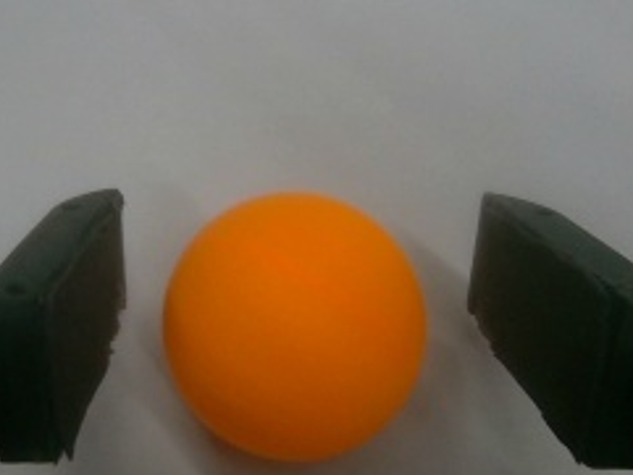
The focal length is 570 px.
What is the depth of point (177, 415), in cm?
10.6
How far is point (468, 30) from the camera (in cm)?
14.9
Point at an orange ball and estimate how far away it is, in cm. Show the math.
Pixel: (295, 321)
Endpoints: (295, 192), (295, 460)
Size in the image = 460 − 192 = 268 px
Real size ≈ 4.0 cm
Depth = focal length × real size / size in the image = 570 × 4.0 / 268 = 8.5 cm
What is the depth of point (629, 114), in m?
0.135
